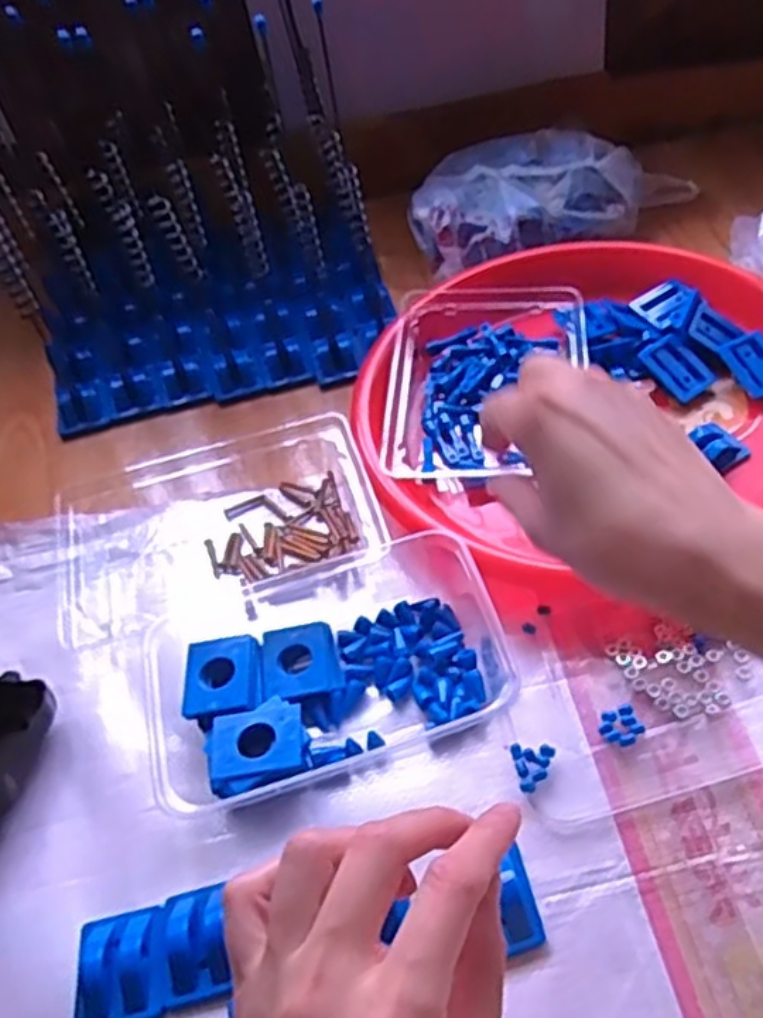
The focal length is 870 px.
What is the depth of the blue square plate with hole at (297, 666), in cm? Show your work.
Opposite edges: (262, 673), (344, 673)
Actual span ≈ 4.2 cm
Span in pixels = 344 - 262 = 82 px
Depth = focal length * actual span / span in pixels = 870 * 4.2 / 82 = 44.6 cm
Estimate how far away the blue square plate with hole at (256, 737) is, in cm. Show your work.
Opposite edges: (204, 749), (306, 732)
Actual span ≈ 4.7 cm
Span in pixels = sqrt((306 - 204)^2 + (749 - 732)^2) = 103 px
Depth = focal length * actual span / span in pixels = 870 * 4.7 / 103 = 39.7 cm
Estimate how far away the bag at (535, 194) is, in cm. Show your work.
Opposite edges: (416, 244), (692, 183)
Actual span ≈ 22.4 cm
Span in pixels = sqrt((692 - 416)^2 + (244 - 183)^2) = 283 px
Depth = focal length * actual span / span in pixels = 870 * 22.4 / 283 = 68.9 cm
